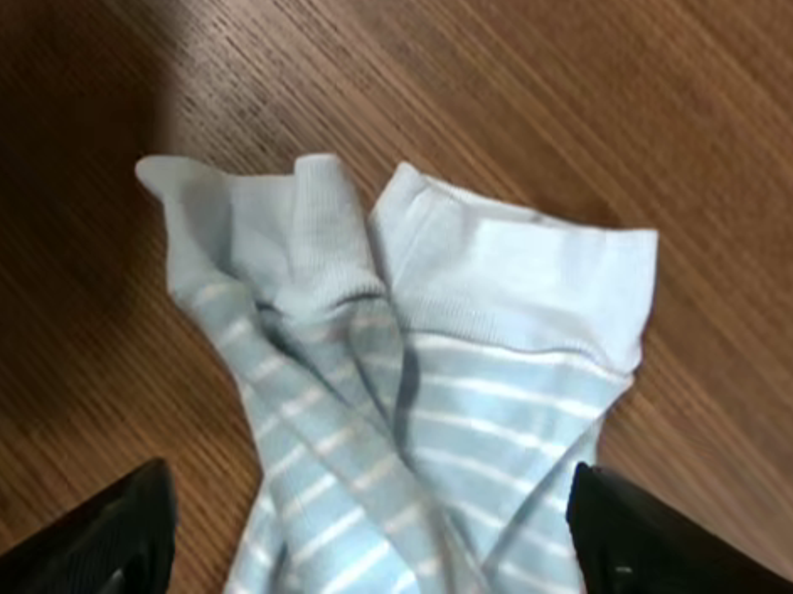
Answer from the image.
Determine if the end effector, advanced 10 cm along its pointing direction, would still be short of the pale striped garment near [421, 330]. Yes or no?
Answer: No
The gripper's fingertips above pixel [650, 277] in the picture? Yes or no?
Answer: No
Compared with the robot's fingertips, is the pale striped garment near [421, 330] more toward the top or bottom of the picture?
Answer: Top
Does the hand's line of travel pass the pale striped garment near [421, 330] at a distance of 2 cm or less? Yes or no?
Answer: Yes
